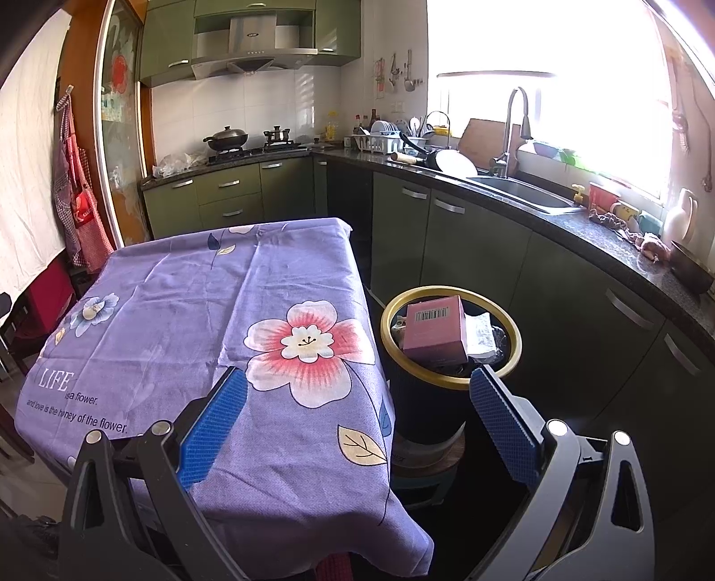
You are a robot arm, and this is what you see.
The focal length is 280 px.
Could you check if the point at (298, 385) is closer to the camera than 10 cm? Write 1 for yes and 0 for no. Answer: 0
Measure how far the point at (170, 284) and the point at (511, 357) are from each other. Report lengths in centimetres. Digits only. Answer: 60
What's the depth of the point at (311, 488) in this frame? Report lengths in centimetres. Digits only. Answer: 18
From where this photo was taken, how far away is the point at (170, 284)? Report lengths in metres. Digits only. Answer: 0.44
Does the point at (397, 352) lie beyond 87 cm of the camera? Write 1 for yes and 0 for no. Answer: 0
